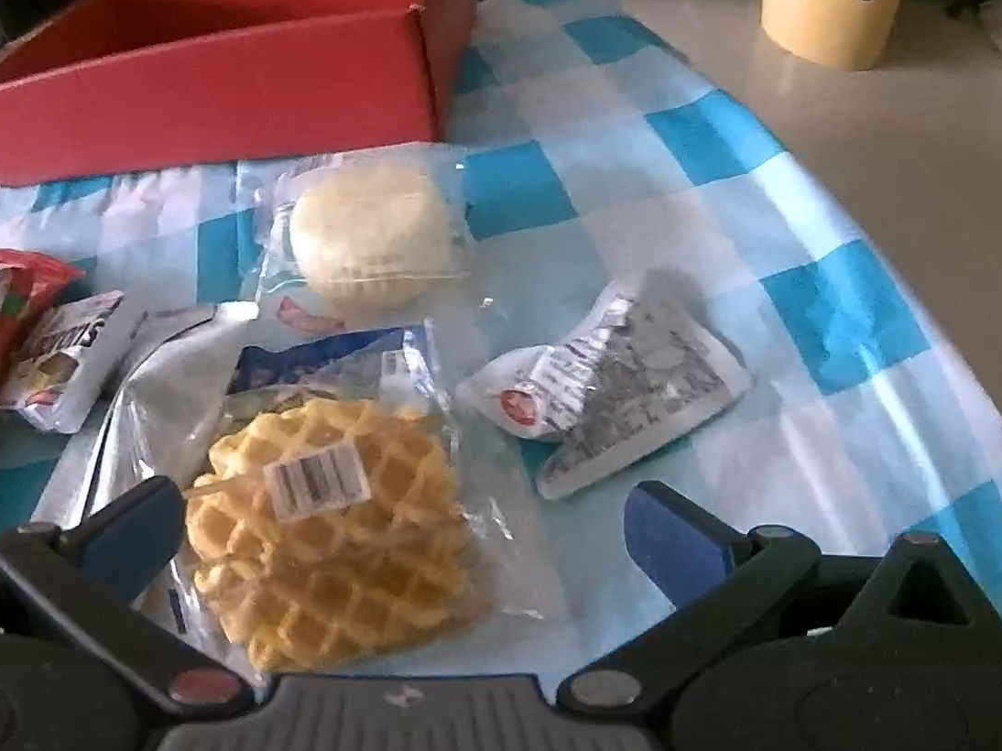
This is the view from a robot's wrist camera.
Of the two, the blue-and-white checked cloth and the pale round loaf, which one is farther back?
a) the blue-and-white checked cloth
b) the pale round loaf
a
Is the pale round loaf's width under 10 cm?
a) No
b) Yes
b
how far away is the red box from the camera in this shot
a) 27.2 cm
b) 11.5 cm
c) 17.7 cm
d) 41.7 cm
a
